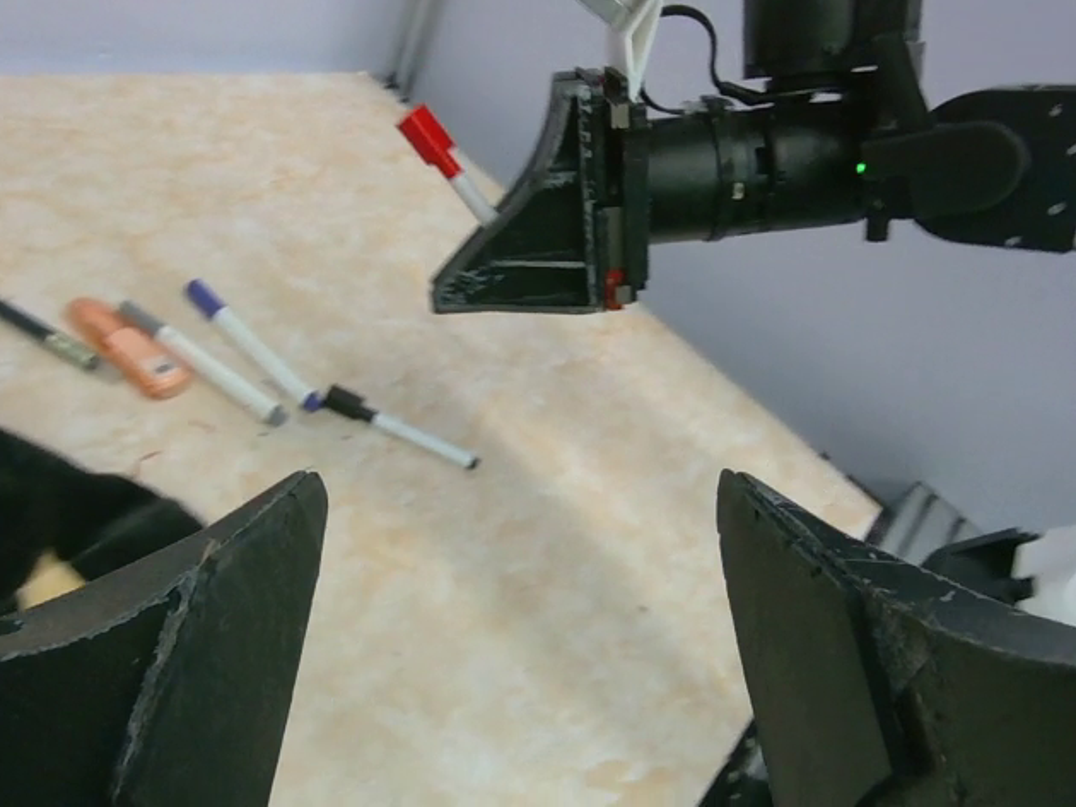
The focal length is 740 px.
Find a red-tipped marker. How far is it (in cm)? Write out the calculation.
Position in the image: (421, 127)
Edges: (409, 113), (491, 220)
Apparent size = √((491 − 409)² + (220 − 113)²) = 135 px
Actual size ≈ 5.9 cm
Distance = focal length × actual size ÷ apparent size = 740 × 5.9 ÷ 135 = 32.3 cm
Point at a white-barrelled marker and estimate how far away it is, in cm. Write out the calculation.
Position in the image: (219, 375)
Edges: (122, 303), (282, 421)
Apparent size = √((282 − 122)² + (421 − 303)²) = 199 px
Actual size ≈ 12.4 cm
Distance = focal length × actual size ÷ apparent size = 740 × 12.4 ÷ 199 = 46.1 cm
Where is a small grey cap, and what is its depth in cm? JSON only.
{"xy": [128, 310], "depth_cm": 44.3}
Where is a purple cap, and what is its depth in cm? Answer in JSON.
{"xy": [198, 293], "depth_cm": 47.7}
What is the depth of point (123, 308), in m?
0.443
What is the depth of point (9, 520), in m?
0.245
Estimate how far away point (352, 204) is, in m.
0.636
